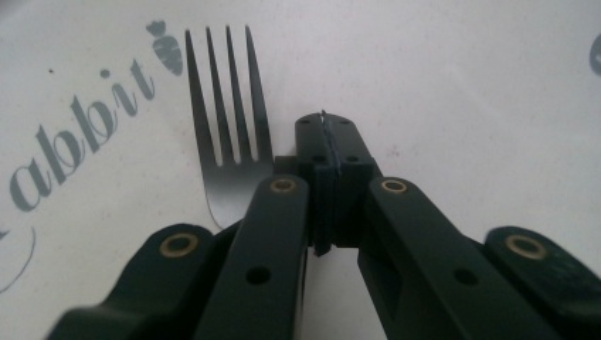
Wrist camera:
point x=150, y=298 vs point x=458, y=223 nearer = point x=150, y=298
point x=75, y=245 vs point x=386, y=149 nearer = point x=75, y=245
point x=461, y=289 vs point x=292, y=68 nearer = point x=461, y=289
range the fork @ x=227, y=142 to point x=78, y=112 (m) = 0.05
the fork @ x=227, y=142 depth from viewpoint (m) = 0.10
